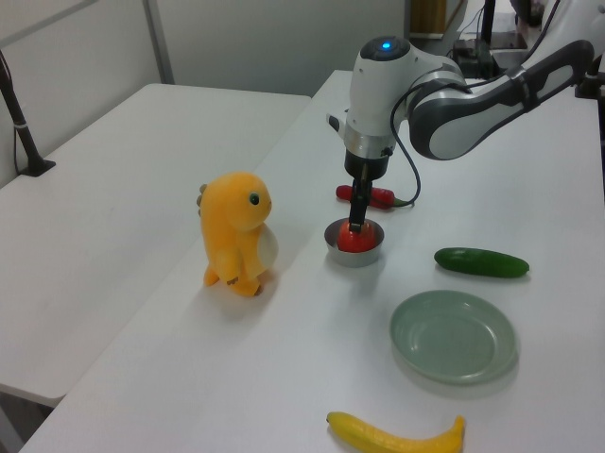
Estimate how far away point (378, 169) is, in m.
0.963
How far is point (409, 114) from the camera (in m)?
0.853
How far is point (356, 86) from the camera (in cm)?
85.8
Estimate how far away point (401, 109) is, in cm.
88.9
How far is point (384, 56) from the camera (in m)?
0.817
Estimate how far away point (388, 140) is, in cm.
91.1
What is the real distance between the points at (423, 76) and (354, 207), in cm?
24.5
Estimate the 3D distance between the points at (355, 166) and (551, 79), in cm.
32.5
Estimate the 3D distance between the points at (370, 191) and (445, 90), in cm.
24.8
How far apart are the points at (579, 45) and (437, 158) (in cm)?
23.1
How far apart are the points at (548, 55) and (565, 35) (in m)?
0.033
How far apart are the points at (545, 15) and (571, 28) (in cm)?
5.2
